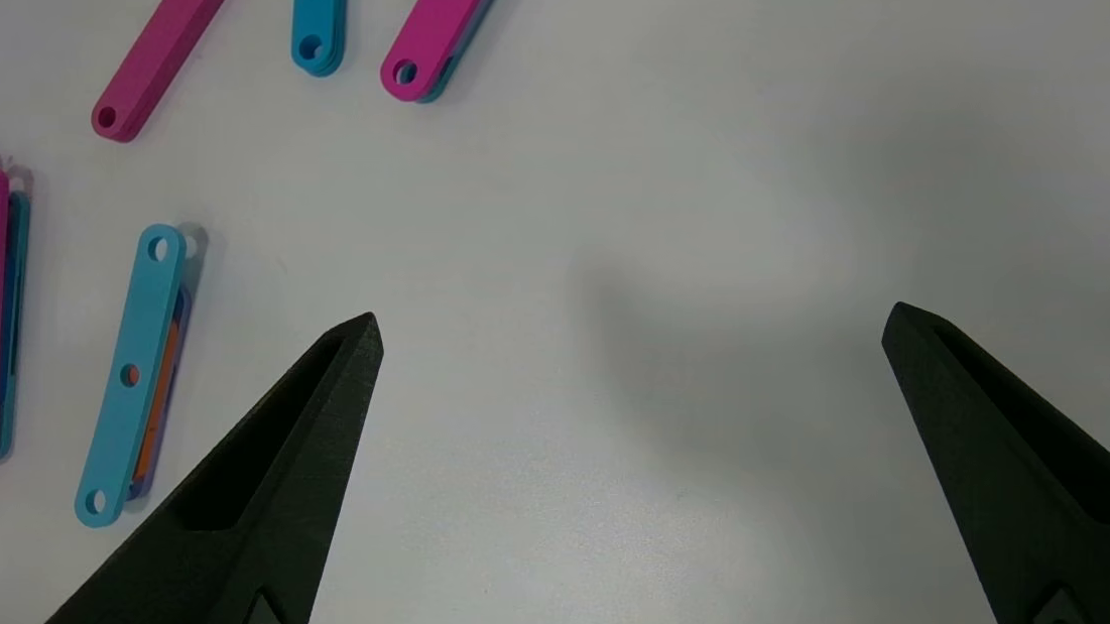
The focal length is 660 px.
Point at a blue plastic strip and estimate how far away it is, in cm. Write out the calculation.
Pixel: (158, 271)
Endpoints: (94, 526), (169, 226)
Size in pixels = √((169 - 94)² + (526 - 226)²) = 309 px
Physical size ≈ 11.8 cm
Distance from the camera = focal length × physical size / size in pixels = 660 × 11.8 / 309 = 25.2 cm
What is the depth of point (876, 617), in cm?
19.4
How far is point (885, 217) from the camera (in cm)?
20.2
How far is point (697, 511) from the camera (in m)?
0.21
